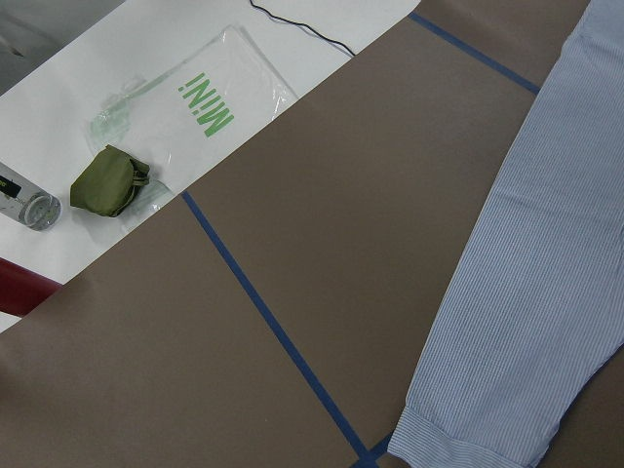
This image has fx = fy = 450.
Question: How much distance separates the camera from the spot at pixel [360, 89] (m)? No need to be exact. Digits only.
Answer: 0.60

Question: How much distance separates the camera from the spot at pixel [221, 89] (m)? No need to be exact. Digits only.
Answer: 0.83

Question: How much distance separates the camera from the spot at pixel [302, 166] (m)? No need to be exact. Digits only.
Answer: 0.57

